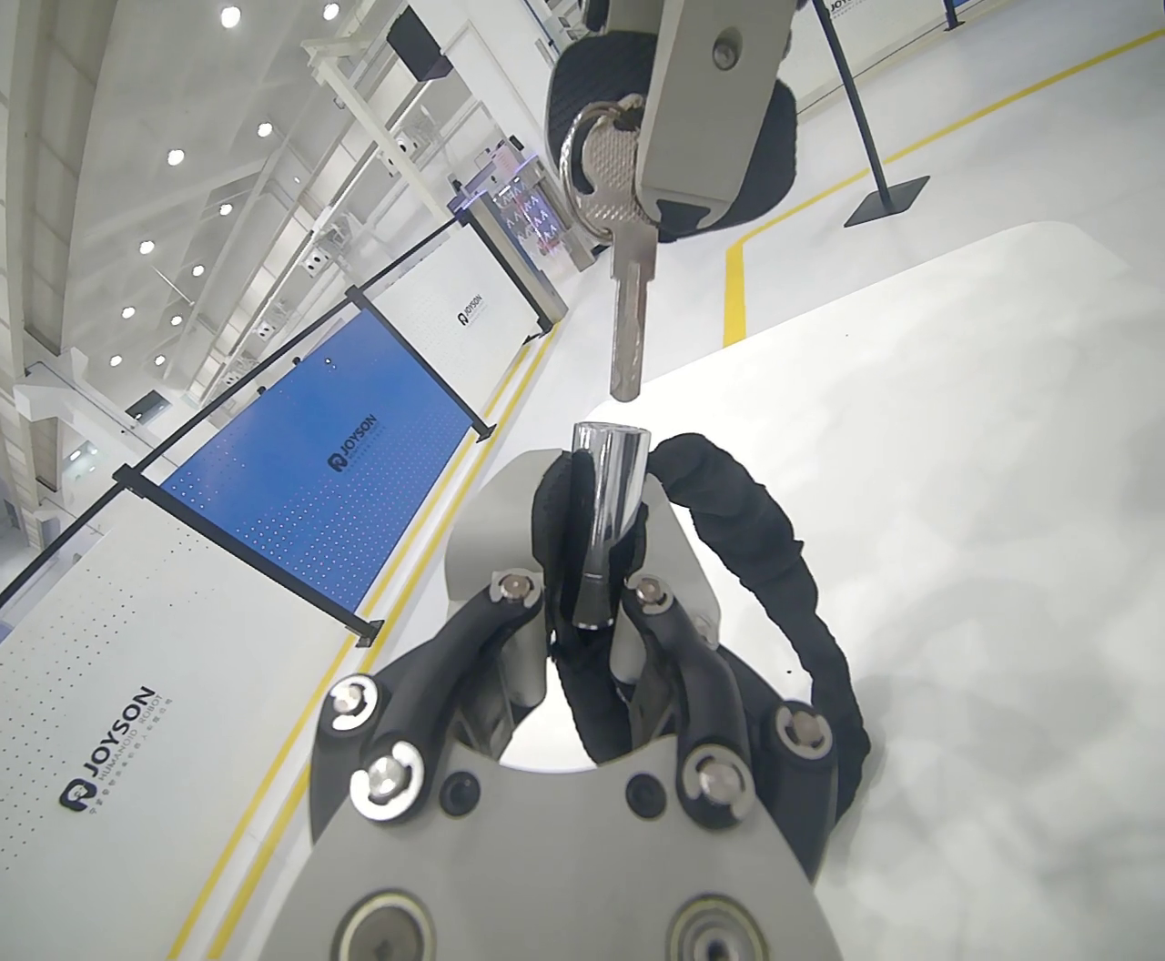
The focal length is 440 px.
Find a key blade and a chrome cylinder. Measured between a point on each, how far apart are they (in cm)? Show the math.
Key blade: pixel (628, 319), depth ~ 9.8 cm
Chrome cylinder: pixel (609, 511), depth ~ 10.7 cm
Gap in the image plane ~ 4.4 cm
Depth gap = 10.7 - 9.8 = 0.9 cm
Total distance = sqrt(gap in the image plane**2 + depth gap**2) = sqrt(4.4**2 + 0.9**2) = 4.5 cm
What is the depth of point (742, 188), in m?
0.093
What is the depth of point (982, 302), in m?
0.374
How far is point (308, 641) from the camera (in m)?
1.995
